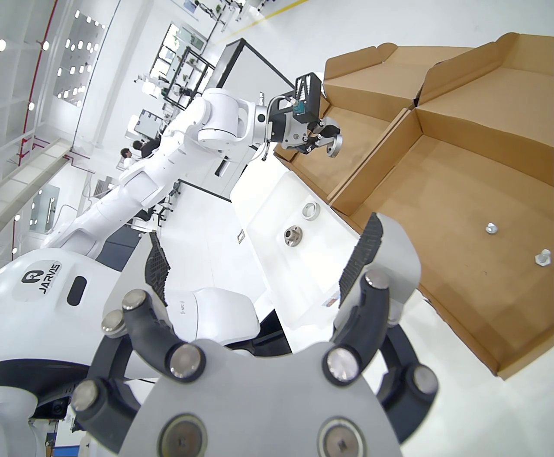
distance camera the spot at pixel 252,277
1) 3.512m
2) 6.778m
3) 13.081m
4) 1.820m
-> 4
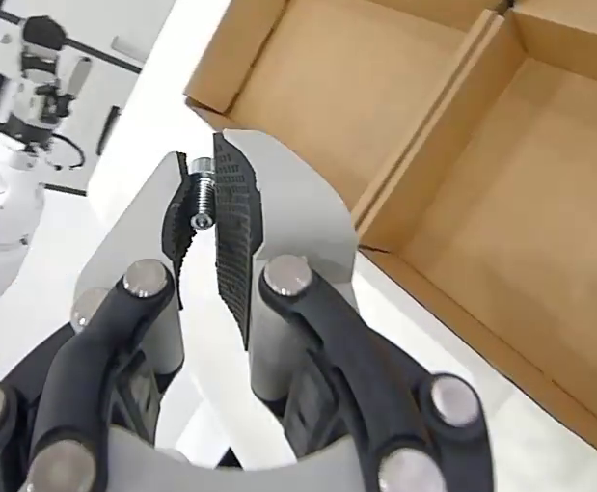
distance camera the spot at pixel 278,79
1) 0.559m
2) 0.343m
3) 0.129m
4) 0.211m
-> 1
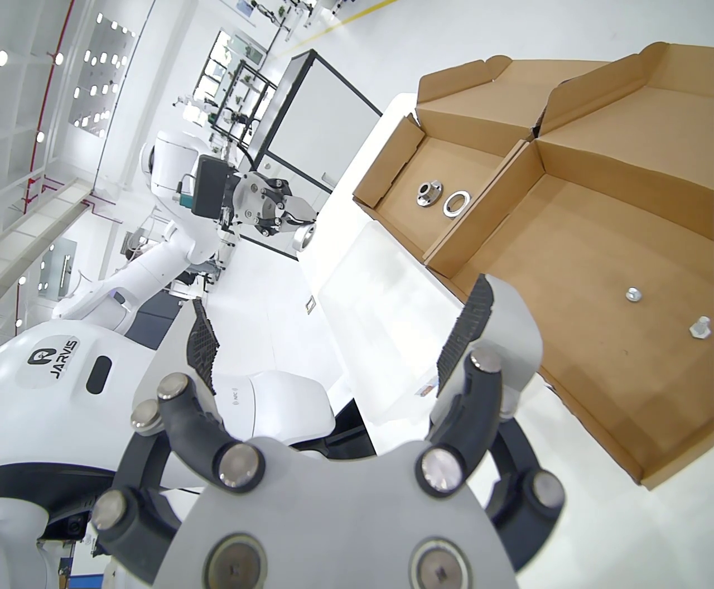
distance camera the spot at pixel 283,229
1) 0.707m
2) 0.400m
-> 2
